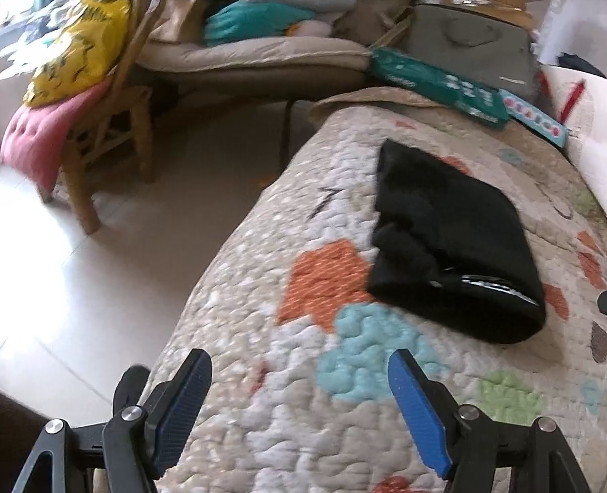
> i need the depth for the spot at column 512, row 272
18.8 cm
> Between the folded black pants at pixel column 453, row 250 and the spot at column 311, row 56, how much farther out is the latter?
28.2 cm
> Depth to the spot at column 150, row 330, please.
50.1 cm
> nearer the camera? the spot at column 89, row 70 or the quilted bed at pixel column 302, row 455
the quilted bed at pixel column 302, row 455
